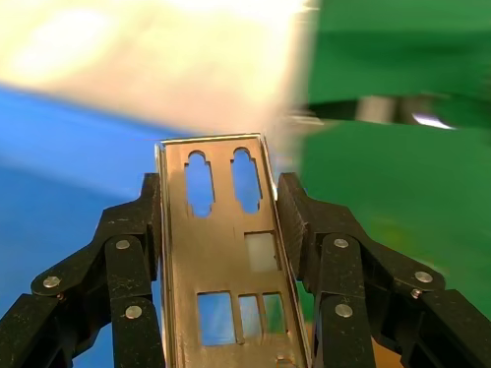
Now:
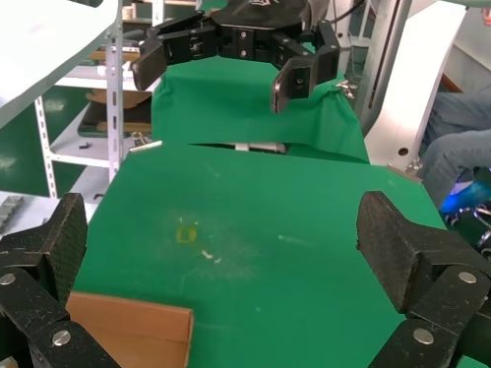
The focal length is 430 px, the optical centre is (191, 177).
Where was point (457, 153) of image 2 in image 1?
out of view
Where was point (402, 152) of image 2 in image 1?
out of view
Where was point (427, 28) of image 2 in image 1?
out of view
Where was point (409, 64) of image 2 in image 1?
out of view
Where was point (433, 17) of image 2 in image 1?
out of view
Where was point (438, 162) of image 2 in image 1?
out of view
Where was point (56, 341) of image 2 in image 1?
on the gripper
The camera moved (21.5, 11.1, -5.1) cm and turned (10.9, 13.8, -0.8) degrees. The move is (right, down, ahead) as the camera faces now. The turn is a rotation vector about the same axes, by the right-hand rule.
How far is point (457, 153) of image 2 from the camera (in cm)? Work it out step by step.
Match in image 1: out of view, so can't triangulate
Estimated depth ≈ 160.7 cm
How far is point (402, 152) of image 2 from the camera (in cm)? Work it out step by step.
Match in image 1: out of view, so can't triangulate
Estimated depth ≈ 192.5 cm
